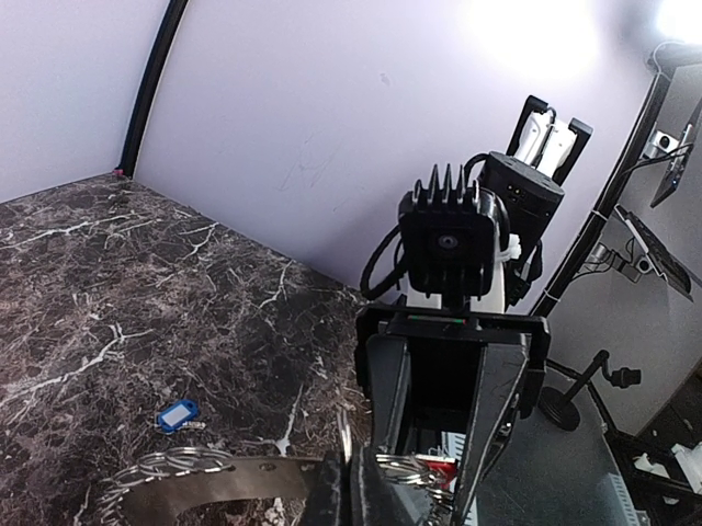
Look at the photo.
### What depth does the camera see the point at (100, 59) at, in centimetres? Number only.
55.7

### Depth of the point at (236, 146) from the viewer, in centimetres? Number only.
76.5

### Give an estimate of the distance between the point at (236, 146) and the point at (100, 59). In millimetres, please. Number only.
355

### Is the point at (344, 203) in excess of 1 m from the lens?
nope

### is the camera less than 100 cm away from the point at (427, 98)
yep

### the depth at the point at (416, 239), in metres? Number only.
0.145

